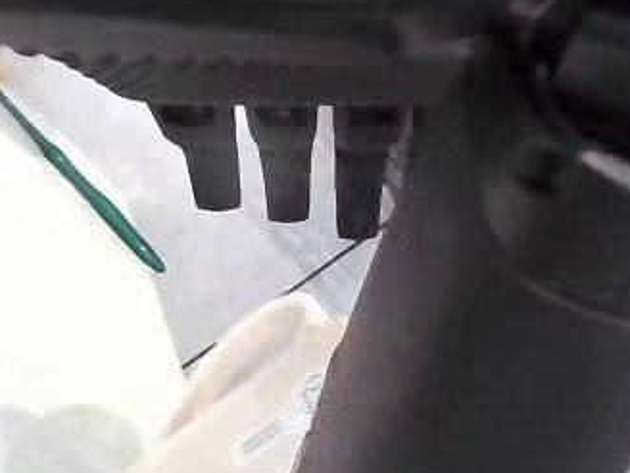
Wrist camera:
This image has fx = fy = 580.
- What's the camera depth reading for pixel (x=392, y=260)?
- I'd estimate 6.4 centimeters.
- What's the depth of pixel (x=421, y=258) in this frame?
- The camera is 5.9 centimeters from pixel (x=421, y=258).
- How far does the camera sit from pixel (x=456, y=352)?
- Approximately 5.9 centimeters.
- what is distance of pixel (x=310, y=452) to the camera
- 8.9 centimeters, roughly.
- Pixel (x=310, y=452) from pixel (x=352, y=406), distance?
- 1.9 centimeters or so.
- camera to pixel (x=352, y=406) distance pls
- 7.5 centimeters or so.
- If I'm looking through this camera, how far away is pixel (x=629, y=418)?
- It's 5.8 centimeters away.
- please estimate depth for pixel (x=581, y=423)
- I'd estimate 5.9 centimeters.
